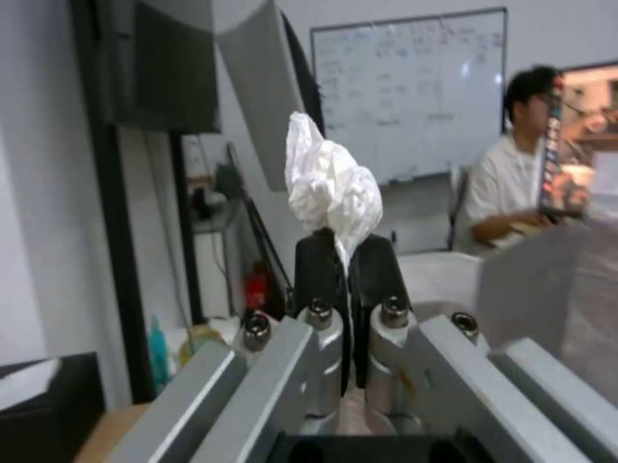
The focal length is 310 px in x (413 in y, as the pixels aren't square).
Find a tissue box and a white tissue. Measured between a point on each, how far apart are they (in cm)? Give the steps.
Tissue box: pixel (46, 428), depth ≈ 46.9 cm
White tissue: pixel (333, 191), depth ≈ 12.1 cm
Gap across the image ≈ 47.4 cm
Depth gap = 46.9 - 12.1 = 34.8 cm
Straight-line distance = √(gap across the image² + depth gap²) = √(47.4² + 34.8²) = 58.8 cm
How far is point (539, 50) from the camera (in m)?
2.665
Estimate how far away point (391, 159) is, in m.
2.623
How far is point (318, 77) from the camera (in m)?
2.533
